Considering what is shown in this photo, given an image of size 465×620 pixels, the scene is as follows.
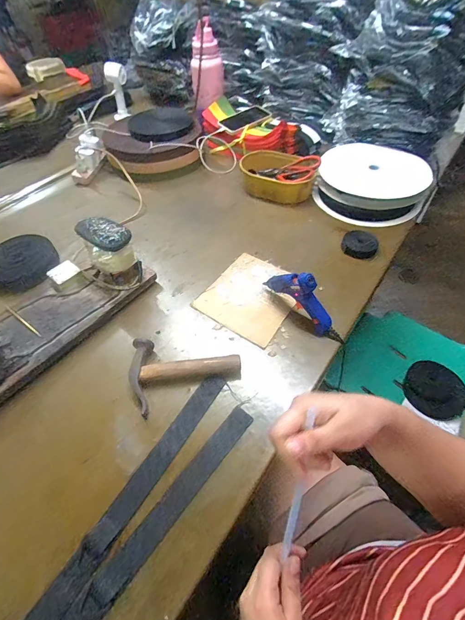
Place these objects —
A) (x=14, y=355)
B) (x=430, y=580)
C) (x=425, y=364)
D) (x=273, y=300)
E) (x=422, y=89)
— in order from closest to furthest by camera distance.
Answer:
(x=430, y=580)
(x=14, y=355)
(x=273, y=300)
(x=422, y=89)
(x=425, y=364)

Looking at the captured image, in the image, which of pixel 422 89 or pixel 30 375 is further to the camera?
pixel 422 89

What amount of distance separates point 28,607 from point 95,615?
77mm

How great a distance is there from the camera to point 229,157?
0.918 metres

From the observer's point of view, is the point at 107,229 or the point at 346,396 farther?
the point at 107,229

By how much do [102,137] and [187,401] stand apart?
763 mm

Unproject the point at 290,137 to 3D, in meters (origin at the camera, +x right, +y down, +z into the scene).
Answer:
(0.143, -0.423, 0.777)

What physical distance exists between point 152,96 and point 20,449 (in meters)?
1.213

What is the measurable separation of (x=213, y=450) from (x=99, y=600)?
0.192 metres

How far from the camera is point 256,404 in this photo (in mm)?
458

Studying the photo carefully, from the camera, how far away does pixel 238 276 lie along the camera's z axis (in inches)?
24.22

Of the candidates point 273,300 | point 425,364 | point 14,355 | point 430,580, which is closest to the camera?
point 430,580

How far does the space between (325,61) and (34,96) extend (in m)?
0.902

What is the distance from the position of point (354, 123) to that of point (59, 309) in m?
0.804

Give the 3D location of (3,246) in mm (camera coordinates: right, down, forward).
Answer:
(-447, -124, 618)

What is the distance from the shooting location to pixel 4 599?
0.341 m

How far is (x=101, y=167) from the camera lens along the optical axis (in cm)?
87.5

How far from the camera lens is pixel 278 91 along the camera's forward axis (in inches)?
34.96

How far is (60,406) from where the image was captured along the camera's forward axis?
46.3cm

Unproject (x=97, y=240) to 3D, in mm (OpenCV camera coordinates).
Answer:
(-218, -112, 510)

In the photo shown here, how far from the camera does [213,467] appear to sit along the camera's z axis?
41.9 centimetres

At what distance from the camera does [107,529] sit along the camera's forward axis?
377 millimetres

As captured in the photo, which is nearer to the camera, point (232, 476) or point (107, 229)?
point (232, 476)
